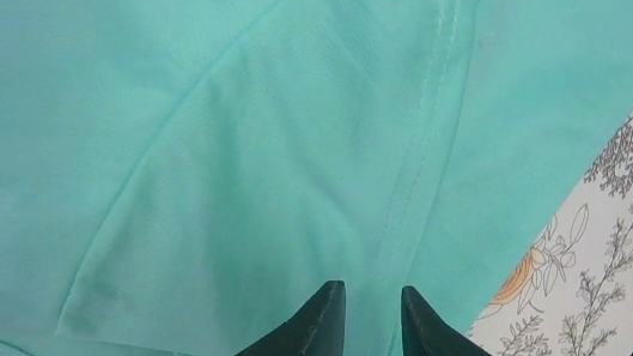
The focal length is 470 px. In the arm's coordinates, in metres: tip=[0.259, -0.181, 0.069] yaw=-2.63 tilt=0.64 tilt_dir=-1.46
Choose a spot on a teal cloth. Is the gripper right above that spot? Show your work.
Teal cloth: at (241, 125)
Where the gripper would land: (351, 267)
Gap right in the image ≈ -0.035 m
Gap up in the image ≈ 0.050 m
Image right, in the arm's axes = (cos(yaw), sin(yaw)) = (cos(-2.63), sin(-2.63)) = (-0.872, -0.490)
Image up, in the arm's axes = (-sin(yaw), cos(yaw)) = (0.490, -0.872)
Move = gap right · image right + gap up · image up = -0.035 · (-0.872, -0.490) + 0.050 · (0.490, -0.872) = (0.055, -0.026) m
Goal = tip + move = (0.259, -0.181) + (0.055, -0.026) = (0.314, -0.207) m
Distance to move = √(0.055² + (-0.026)²) = 0.061 m
Lined up (within 0.02 m)? 0.061 ≥ 0.02, so no
